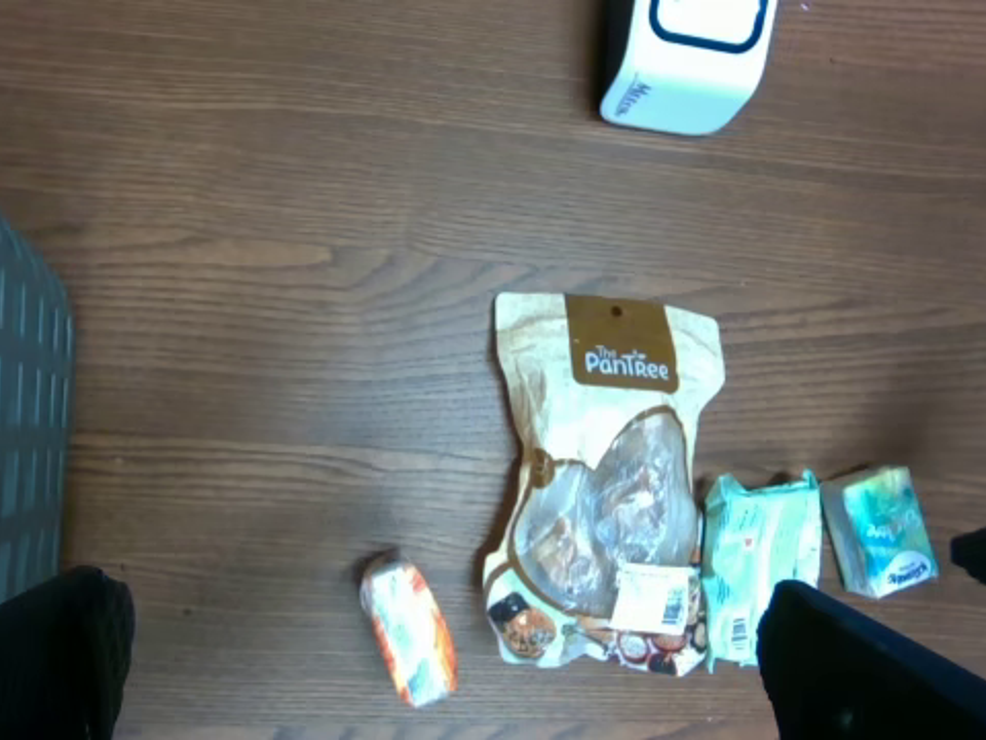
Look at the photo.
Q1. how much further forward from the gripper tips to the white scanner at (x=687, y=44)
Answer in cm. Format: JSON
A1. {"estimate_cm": 37.0}

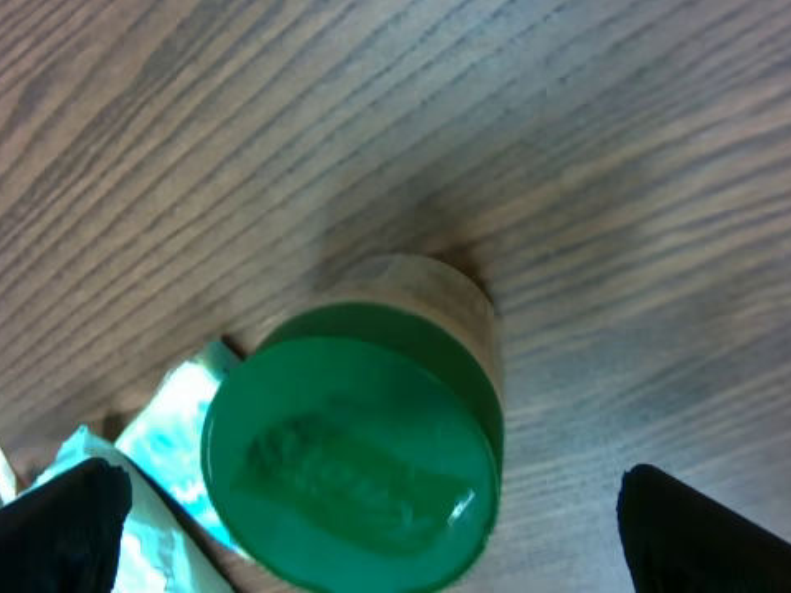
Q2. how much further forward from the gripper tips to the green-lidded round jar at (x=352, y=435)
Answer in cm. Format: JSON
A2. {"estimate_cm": 1.6}

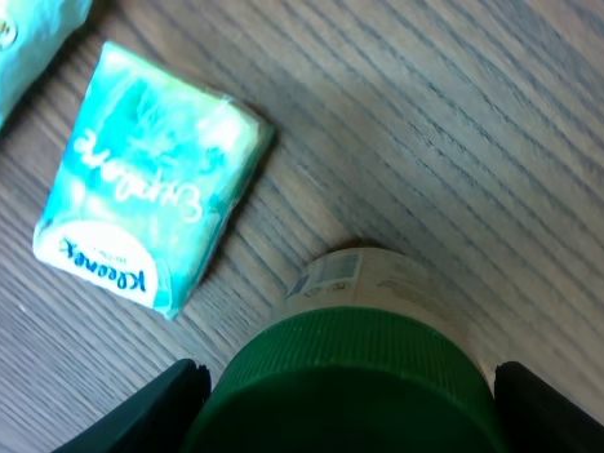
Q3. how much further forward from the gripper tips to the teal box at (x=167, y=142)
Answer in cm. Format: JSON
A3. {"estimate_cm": 5.4}

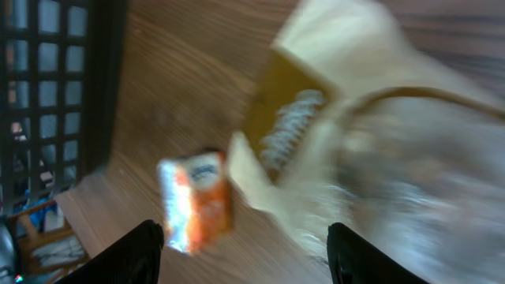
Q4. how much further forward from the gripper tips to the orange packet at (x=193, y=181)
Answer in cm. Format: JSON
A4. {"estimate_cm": 8.9}

